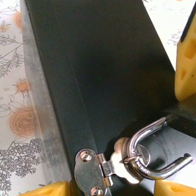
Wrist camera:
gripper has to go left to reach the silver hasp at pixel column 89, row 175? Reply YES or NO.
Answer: YES
